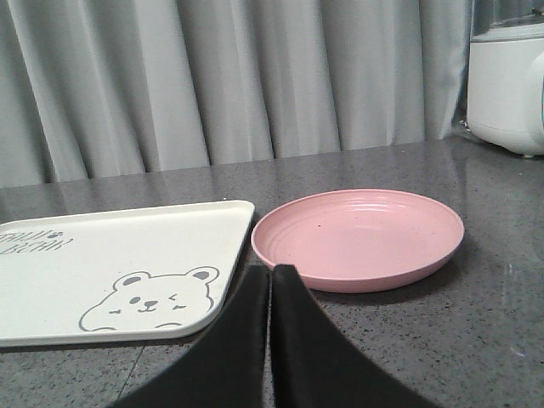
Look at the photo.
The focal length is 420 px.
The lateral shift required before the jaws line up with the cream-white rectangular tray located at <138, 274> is 13.0 centimeters to the left.
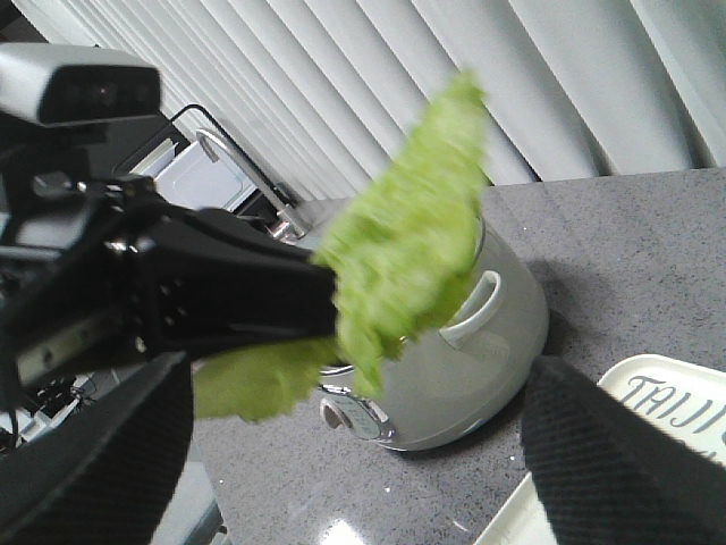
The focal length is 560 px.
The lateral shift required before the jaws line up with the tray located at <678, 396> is 24.1 centimeters to the right.
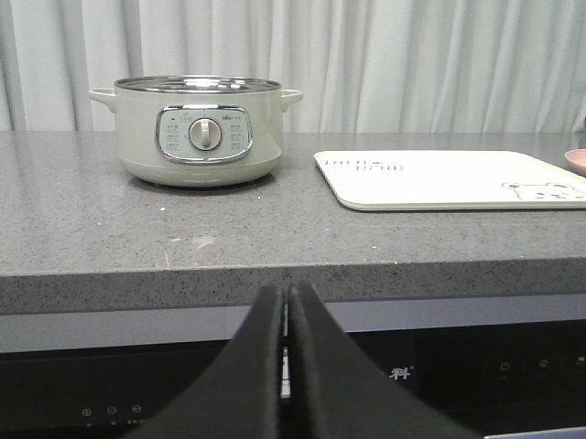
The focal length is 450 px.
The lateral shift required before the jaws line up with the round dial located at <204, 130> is 8.4 centimeters to the left.
